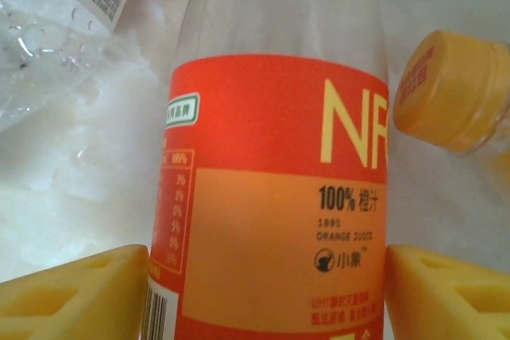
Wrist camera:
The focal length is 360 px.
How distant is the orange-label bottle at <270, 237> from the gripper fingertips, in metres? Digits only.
0.029

